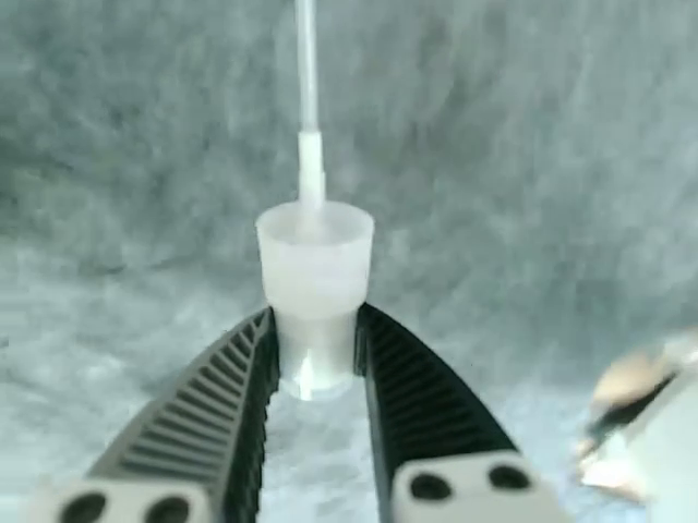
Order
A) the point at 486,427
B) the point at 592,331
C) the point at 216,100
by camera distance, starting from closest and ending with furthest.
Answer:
the point at 486,427 → the point at 216,100 → the point at 592,331

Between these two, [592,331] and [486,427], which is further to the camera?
[592,331]

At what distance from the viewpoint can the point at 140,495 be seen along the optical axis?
7.2cm

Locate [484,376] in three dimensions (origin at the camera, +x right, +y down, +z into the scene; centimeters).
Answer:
(4.9, 4.0, 17.8)

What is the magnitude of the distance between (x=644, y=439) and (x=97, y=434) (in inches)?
7.91

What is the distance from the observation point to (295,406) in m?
0.170

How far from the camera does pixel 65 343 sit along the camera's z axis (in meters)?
0.144

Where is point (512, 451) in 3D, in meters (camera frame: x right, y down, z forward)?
(0.027, 0.031, 0.083)

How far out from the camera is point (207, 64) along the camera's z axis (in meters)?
0.114

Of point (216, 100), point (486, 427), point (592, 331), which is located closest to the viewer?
point (486, 427)

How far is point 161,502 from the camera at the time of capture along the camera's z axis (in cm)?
7.1

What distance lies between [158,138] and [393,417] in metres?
0.085

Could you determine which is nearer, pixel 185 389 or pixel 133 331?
pixel 185 389

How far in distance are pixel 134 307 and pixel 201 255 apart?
0.026m

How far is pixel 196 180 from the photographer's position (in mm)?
126

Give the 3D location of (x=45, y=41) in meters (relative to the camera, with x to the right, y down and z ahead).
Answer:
(-0.066, -0.048, 0.106)

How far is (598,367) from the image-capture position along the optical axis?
18.5 cm

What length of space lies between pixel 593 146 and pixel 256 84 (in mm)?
94

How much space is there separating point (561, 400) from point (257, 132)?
151 millimetres

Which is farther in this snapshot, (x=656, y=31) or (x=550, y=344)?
(x=550, y=344)

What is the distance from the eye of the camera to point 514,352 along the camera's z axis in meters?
0.174

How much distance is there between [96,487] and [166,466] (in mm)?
11

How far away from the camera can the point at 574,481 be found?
8.57 inches
